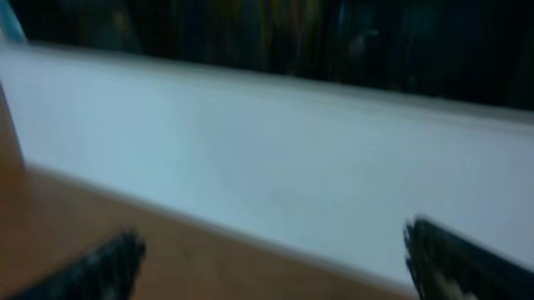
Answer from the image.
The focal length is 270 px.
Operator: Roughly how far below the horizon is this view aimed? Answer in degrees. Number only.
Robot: 23
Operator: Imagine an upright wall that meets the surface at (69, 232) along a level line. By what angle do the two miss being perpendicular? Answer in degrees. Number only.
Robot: 0
